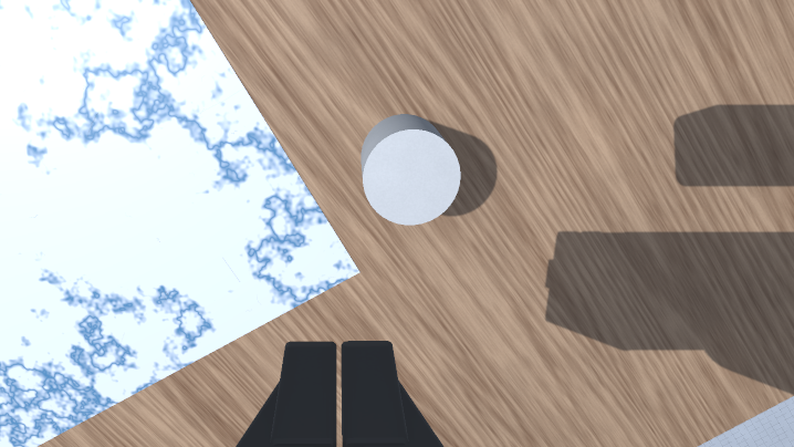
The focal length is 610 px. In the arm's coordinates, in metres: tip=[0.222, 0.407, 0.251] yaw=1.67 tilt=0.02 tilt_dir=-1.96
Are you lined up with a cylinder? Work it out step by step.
Cylinder: pixel (408, 170)
Spot straight below the gripper: (345, 154)
Gap right in the image ~ 0.024 m
Gap up in the image ~ 0.002 m
Image right, in the arm's axes = (cos(yaw), sin(yaw)) = (cos(1.67), sin(1.67)) = (-0.099, 0.995)
Image up, in the arm's axes = (-sin(yaw), cos(yaw)) = (-0.995, -0.099)
Move = gap right * image right + gap up * image up = 0.024 * (-0.099, 0.995) + 0.002 * (-0.995, -0.099) = (-0.004, 0.024) m
Goal = tip + move = (0.222, 0.407) + (-0.004, 0.024) = (0.218, 0.431) m
Distance to move = sqrt((-0.004)**2 + 0.024**2) = 0.024 m
Lined up (within 0.02 m)? 0.024 >= 0.02, so no
